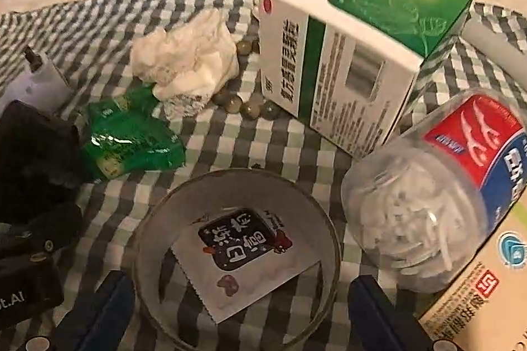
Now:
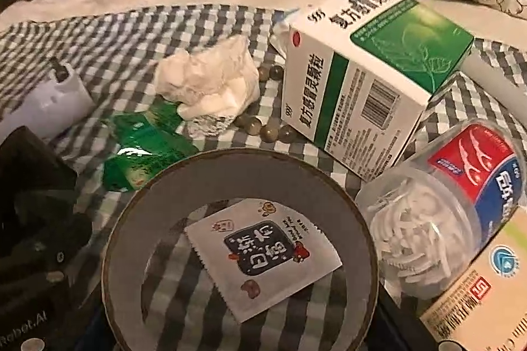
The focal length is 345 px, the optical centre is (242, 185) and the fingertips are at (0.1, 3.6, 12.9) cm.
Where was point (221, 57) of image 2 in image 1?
[194, 32]
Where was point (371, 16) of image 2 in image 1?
out of view
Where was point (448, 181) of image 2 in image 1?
[448, 160]
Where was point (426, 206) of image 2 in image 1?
[423, 189]
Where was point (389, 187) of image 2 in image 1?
[380, 168]
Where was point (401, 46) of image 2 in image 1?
[387, 7]
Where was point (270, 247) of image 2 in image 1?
[248, 238]
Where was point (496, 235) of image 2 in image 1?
[503, 221]
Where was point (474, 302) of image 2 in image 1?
[481, 301]
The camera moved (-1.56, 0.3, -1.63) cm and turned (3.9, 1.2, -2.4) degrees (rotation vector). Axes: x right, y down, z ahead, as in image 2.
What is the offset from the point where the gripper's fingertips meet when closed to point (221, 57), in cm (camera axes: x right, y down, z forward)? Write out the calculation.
Match in image 1: (194, 32)
Lens distortion: too large to triangulate
Depth ≈ 21.1 cm
Right of the camera ≈ -1.4 cm
Down from the camera ≈ -8.3 cm
Offset = (right, down, depth) - fingertips = (-1.4, -8.3, 21.1) - (0.1, 3.6, 12.9) = (-1.5, -11.9, 8.2) cm
Between the fingers? no
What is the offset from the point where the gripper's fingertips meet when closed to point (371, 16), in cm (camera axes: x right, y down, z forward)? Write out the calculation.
Match in image 1: out of view, so can't triangulate
Depth ≈ 15.8 cm
Right of the camera ≈ 6.8 cm
Down from the camera ≈ -9.0 cm
Offset = (right, down, depth) - fingertips = (6.8, -9.0, 15.8) - (0.1, 3.6, 12.9) = (6.7, -12.6, 2.9) cm
Between the fingers? no
